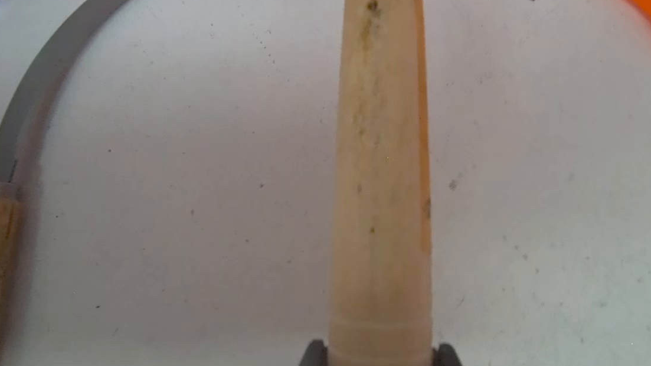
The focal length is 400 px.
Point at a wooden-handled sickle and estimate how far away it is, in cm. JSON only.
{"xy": [379, 347], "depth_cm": 8.0}
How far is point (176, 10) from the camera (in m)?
0.234
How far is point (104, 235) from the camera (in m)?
0.197
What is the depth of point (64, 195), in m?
0.204
